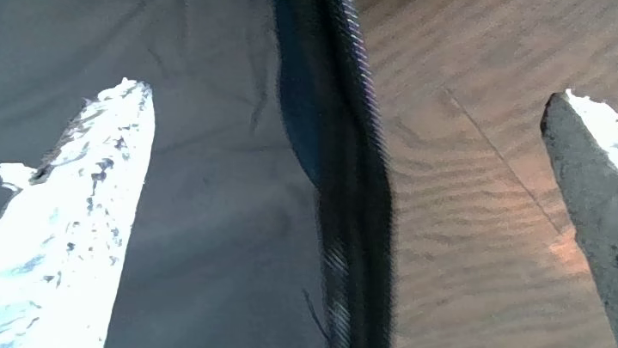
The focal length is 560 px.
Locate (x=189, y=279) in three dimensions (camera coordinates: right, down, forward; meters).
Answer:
(-0.077, 0.067, 0.356)

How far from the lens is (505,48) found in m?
0.276

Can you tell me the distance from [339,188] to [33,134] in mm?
225

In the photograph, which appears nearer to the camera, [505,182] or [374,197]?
[374,197]

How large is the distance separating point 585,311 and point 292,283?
0.195 meters

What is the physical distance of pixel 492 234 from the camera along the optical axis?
337 mm

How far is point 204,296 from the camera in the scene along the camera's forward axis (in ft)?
1.195

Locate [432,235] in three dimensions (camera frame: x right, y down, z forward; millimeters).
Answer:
(75, 37, 338)

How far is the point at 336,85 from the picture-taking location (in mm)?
126

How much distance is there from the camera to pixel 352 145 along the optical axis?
0.131m

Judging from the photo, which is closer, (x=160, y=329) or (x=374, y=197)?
(x=374, y=197)

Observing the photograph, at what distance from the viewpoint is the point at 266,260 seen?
1.143 feet

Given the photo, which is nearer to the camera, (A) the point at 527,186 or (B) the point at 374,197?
(B) the point at 374,197

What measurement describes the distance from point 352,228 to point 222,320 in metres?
0.260

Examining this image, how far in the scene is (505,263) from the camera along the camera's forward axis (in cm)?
34.9

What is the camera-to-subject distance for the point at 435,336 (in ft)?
1.254

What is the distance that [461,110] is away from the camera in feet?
0.966

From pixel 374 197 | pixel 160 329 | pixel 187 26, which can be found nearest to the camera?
pixel 374 197

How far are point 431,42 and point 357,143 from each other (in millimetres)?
164

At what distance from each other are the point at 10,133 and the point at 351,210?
0.235m

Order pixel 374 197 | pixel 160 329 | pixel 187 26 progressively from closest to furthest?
pixel 374 197, pixel 187 26, pixel 160 329

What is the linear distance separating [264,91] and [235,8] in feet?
0.152

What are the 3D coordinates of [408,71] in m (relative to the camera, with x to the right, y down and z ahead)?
(0.051, -0.053, 0.283)
